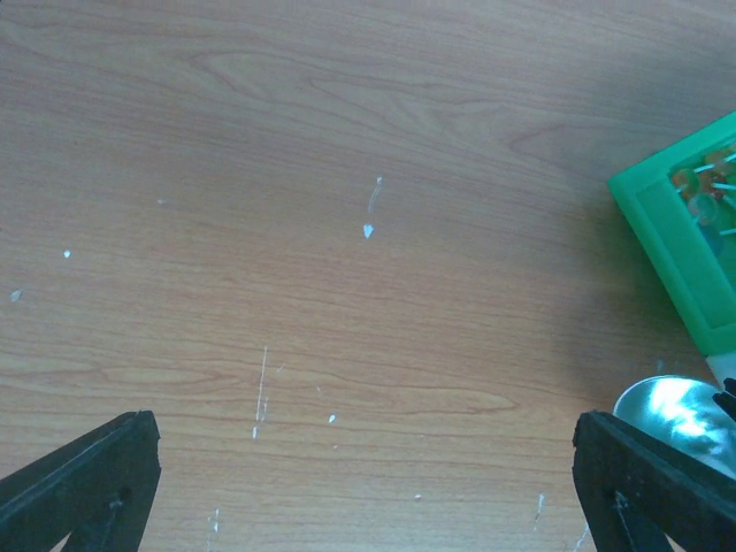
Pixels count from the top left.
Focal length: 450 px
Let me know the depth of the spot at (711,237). 12 inches
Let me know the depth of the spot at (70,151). 9 inches
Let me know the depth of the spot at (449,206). 11 inches
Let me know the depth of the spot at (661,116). 13 inches
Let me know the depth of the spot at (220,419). 9 inches
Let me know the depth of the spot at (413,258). 10 inches
